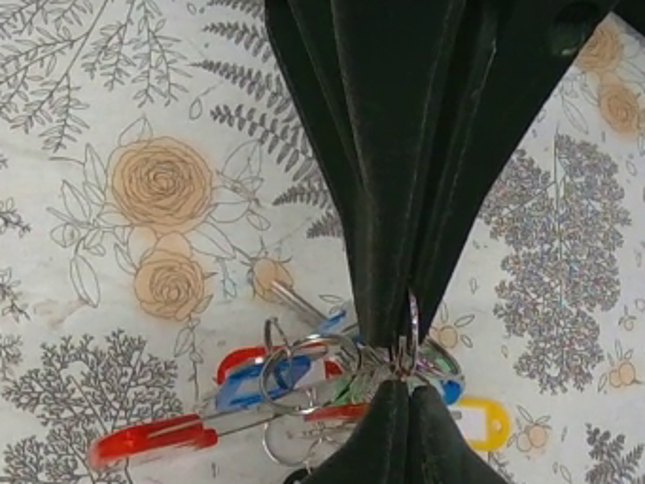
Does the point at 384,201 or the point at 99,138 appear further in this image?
the point at 99,138

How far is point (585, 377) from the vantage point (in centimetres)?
33.2

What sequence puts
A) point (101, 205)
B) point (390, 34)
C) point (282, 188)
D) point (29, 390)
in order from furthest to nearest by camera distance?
1. point (282, 188)
2. point (101, 205)
3. point (29, 390)
4. point (390, 34)

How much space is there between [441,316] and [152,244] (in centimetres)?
12.4

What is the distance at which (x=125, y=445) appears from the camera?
255mm

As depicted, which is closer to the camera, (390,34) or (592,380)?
(390,34)

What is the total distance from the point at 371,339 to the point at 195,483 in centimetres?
14.8

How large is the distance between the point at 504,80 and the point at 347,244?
58 millimetres

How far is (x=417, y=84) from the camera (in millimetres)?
116

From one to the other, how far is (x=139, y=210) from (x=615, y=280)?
8.77 inches

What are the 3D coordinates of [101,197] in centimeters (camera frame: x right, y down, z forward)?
(-8.3, -1.6, 29.7)

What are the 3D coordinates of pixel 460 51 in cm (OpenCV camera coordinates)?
(2.2, -3.0, 11.8)

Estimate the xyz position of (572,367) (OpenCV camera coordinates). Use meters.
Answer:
(0.116, 0.058, 0.331)

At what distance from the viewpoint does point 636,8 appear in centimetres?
38.2

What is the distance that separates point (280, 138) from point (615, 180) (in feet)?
0.566

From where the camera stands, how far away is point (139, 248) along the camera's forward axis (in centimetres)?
29.5

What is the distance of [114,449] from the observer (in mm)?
256

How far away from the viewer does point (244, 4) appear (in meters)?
0.338

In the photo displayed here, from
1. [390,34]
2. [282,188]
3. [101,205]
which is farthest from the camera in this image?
[282,188]

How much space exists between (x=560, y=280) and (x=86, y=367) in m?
0.211

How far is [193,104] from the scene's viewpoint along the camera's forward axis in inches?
12.52

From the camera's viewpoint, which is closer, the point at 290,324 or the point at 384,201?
the point at 384,201

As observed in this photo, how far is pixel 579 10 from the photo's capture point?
110 mm
